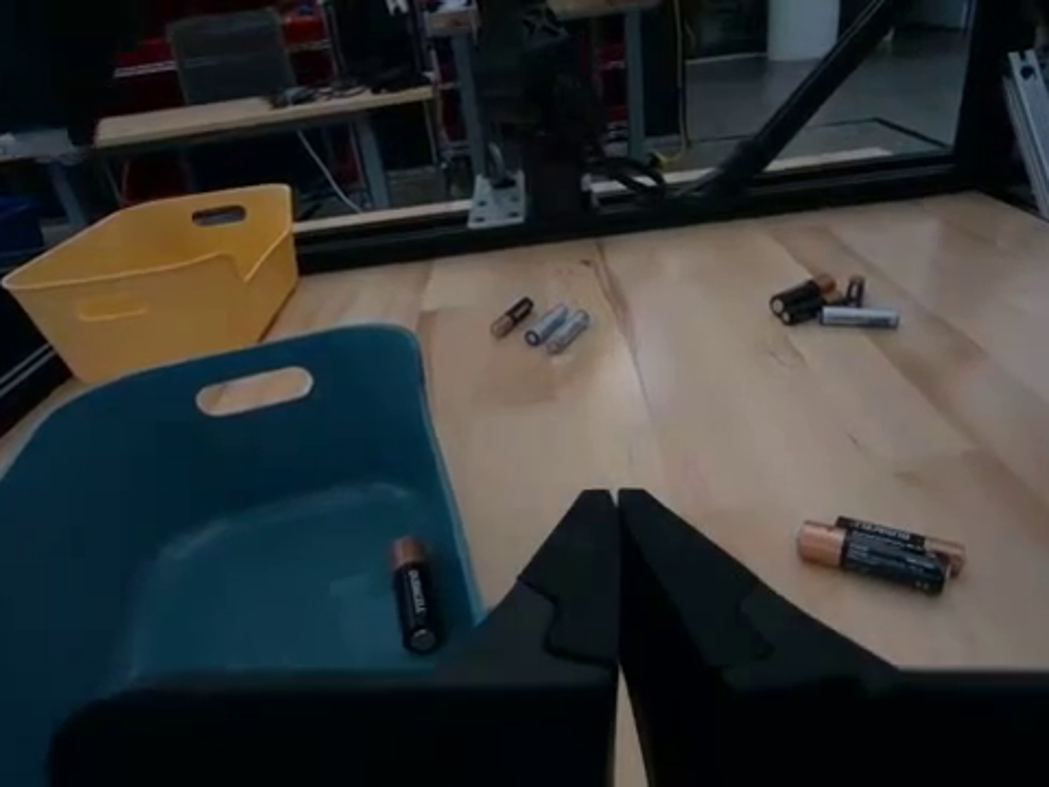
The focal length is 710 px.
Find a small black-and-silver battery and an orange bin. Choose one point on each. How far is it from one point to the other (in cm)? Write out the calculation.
Small black-and-silver battery: pixel (838, 315), depth: about 41.8 cm
Orange bin: pixel (158, 291), depth: about 41.3 cm
Gap across the image: about 40.1 cm
Depth gap = 41.8 - 41.3 = 0.5 cm
Straight-line distance = sqrt(gap across the image^2 + depth gap^2) = sqrt(40.1^2 + 0.5^2) = 40.1 cm
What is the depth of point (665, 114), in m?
3.703
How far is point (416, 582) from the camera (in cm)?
25.6
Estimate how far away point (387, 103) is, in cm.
249.9
